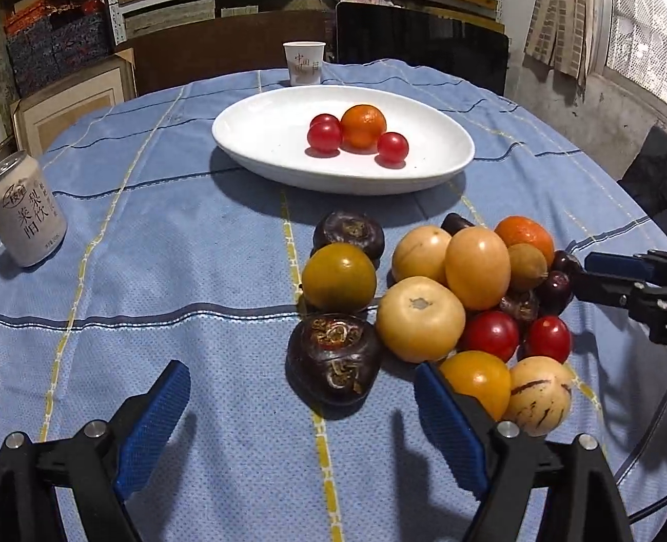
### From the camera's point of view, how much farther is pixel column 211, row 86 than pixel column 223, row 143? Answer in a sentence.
Taking pixel column 223, row 143 as the reference, pixel column 211, row 86 is farther away by 0.274 metres.

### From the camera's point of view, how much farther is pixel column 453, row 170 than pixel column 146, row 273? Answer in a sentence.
Taking pixel column 146, row 273 as the reference, pixel column 453, row 170 is farther away by 0.038 metres.

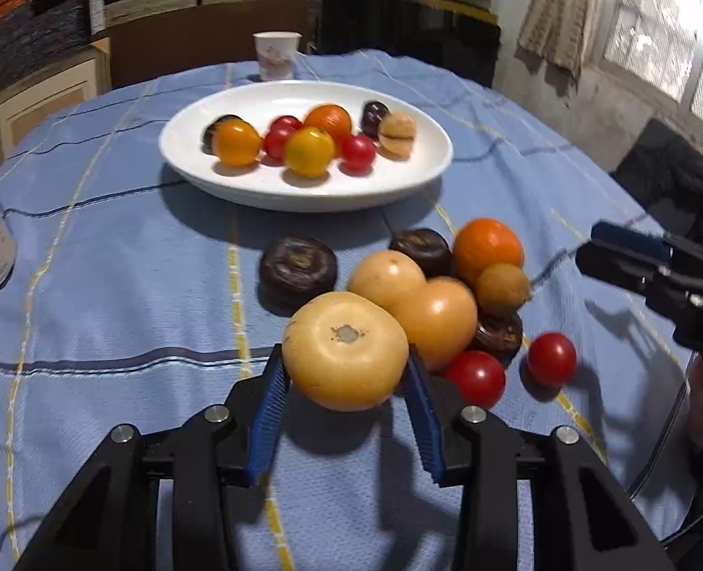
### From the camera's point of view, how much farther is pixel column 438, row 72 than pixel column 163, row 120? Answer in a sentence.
Taking pixel column 163, row 120 as the reference, pixel column 438, row 72 is farther away by 0.254 metres.

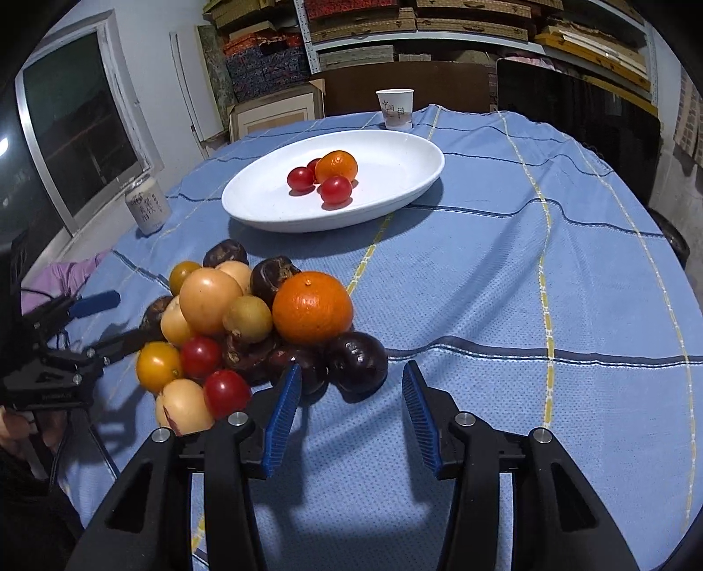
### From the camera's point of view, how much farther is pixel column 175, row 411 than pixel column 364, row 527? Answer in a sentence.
Taking pixel column 364, row 527 as the reference, pixel column 175, row 411 is farther away by 0.022 metres.

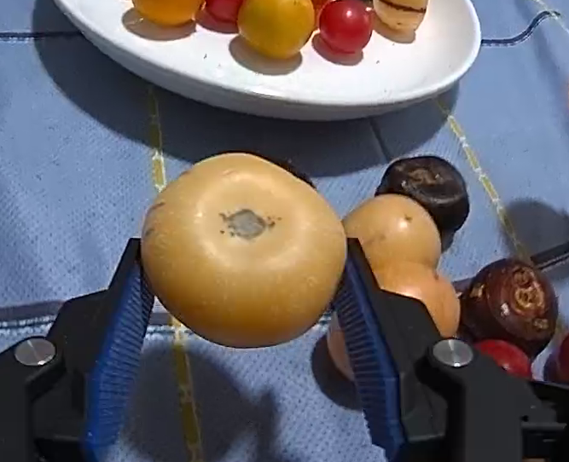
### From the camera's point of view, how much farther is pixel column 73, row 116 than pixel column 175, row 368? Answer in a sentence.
Taking pixel column 175, row 368 as the reference, pixel column 73, row 116 is farther away by 0.051 metres.

